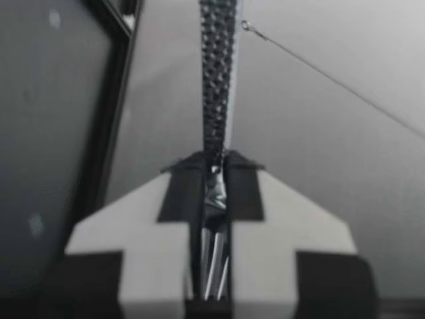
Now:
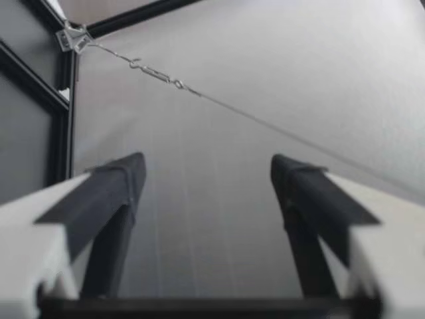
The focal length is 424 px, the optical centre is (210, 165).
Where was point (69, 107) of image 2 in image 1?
[131, 35]
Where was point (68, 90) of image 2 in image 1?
[132, 15]
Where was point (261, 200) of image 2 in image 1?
[313, 154]
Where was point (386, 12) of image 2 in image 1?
out of view
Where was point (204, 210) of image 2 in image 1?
[252, 155]
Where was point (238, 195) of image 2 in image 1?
[290, 145]
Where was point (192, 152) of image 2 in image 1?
[249, 96]
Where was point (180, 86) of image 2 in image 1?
[247, 28]
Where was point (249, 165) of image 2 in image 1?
[307, 117]
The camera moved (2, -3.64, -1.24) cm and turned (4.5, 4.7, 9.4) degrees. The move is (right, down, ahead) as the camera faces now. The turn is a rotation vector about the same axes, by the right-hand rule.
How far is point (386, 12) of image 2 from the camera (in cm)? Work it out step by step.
Match in image 1: out of view, so can't triangulate
Depth by eye ~ 63.4 cm
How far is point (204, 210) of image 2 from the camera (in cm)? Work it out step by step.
Match in image 1: (252, 155)
Lens distortion: small
Corrected for the turn = (252, 155) rotated by (-4.5, -4.7, -9.4) degrees = (218, 184)
Shift in y = 184 - 210 = -26 px
Pixels from centre = 184 - 165 = 19 px
Depth = (focal length * move down - pixels from centre * move ahead) / shift = (424 * (-3.64) - 19 * (-1.24)) / (-26) = (-1543.36 - (-23.56)) / (-26) = -1519.8 / (-26) = 58.5 cm
